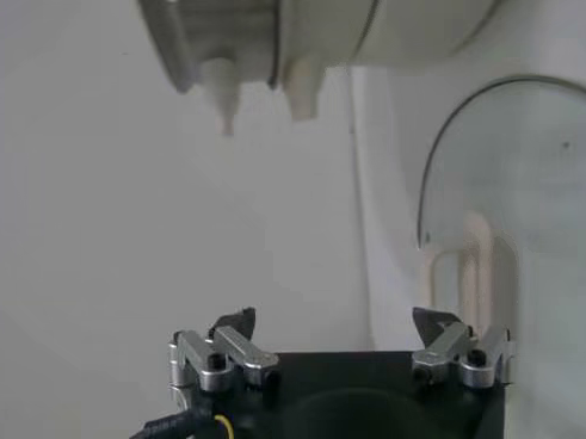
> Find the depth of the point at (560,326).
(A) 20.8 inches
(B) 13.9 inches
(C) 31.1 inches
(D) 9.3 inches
(D) 9.3 inches
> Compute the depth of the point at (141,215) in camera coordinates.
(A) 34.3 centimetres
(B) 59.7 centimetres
(B) 59.7 centimetres
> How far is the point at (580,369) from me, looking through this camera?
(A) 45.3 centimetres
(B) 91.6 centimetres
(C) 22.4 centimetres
(C) 22.4 centimetres
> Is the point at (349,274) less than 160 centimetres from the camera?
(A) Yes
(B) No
(A) Yes
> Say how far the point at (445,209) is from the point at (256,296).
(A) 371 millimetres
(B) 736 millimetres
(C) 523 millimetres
(A) 371 millimetres
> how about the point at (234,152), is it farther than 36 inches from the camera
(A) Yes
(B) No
(B) No
